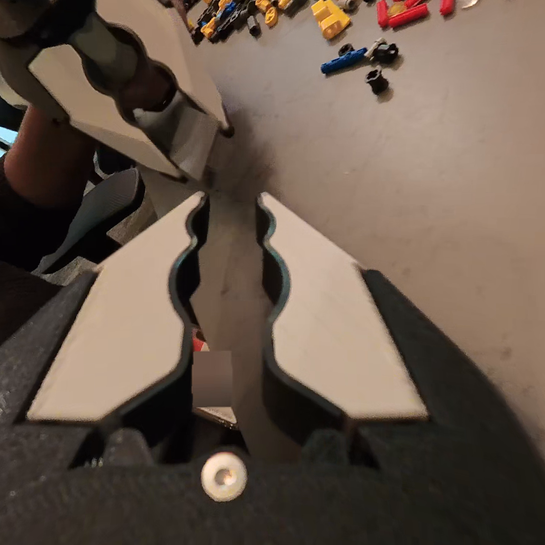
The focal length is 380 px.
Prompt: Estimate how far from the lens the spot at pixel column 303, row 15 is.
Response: The camera is 0.224 m from the spot at pixel column 303, row 15.

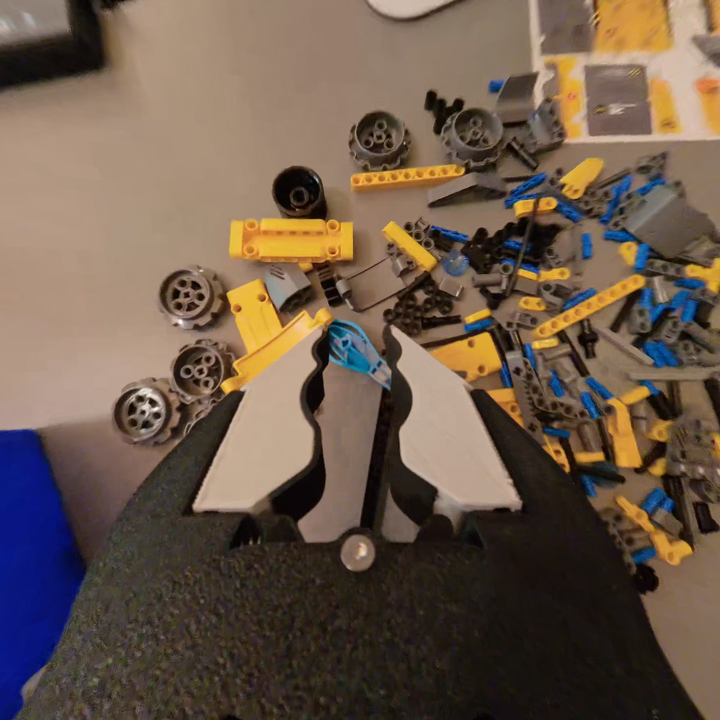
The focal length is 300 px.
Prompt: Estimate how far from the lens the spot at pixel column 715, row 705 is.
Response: The camera is 0.166 m from the spot at pixel column 715, row 705.

